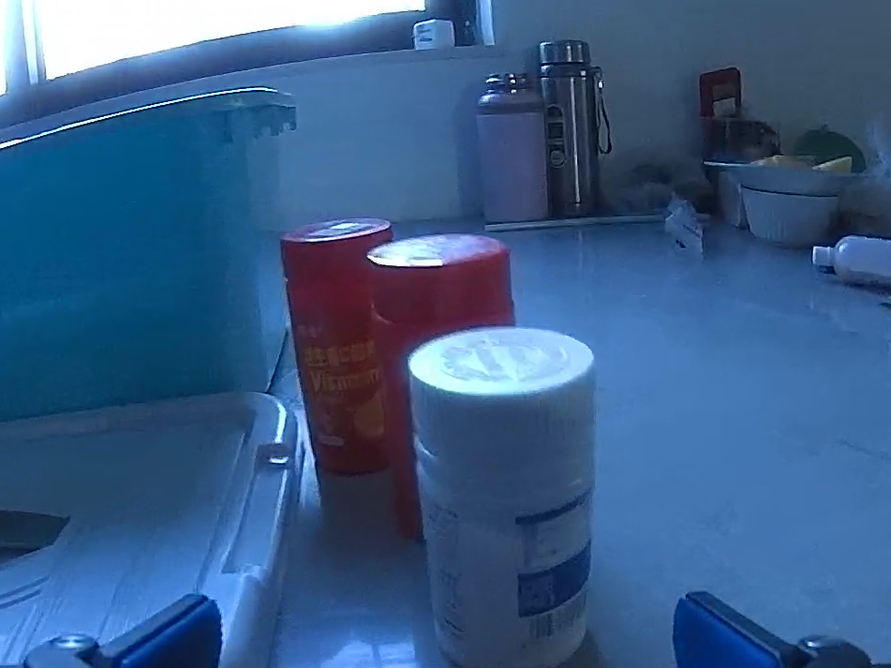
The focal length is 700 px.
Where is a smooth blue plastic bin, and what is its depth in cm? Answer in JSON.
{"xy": [93, 263], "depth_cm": 31.5}
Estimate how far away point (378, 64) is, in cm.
81.9
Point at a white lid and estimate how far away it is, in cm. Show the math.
Position in the image: (504, 403)
Edge pixels: (412, 411), (593, 400)
Size in the image = sqrt((593 - 412)^2 + (411 - 400)^2) = 181 px
Physical size: about 4.3 cm
Depth = focal length * physical size / size in the image = 700 * 4.3 / 181 = 16.6 cm
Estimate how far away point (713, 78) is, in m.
0.816
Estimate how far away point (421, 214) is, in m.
0.920
